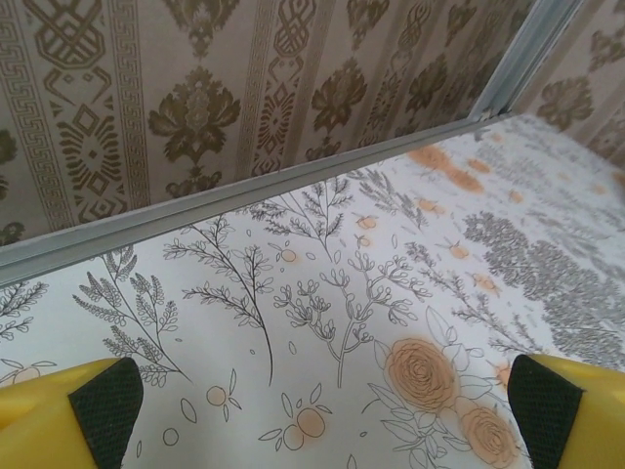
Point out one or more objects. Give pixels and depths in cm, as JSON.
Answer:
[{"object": "side wall", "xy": [195, 98], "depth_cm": 25.3}]

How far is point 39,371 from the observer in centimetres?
15.1

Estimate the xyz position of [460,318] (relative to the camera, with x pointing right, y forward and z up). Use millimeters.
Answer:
(87, 228, -50)

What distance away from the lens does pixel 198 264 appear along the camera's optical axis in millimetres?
207

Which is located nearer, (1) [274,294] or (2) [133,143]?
(1) [274,294]

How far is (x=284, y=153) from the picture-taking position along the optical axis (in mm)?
352

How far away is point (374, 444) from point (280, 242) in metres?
0.120

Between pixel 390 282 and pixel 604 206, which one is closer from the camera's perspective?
pixel 390 282

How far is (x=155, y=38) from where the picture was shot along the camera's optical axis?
8.29 inches

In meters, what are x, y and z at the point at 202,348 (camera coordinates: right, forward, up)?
(-0.052, 0.175, -0.052)

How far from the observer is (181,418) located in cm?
15.3

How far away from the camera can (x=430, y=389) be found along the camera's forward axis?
7.51 inches

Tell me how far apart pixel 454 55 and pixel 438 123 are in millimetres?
105

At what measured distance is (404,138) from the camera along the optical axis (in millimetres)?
440

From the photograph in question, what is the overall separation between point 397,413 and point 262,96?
0.765 ft

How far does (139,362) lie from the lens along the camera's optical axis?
163 mm

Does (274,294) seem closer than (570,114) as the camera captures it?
Yes

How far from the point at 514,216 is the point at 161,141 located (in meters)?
0.285
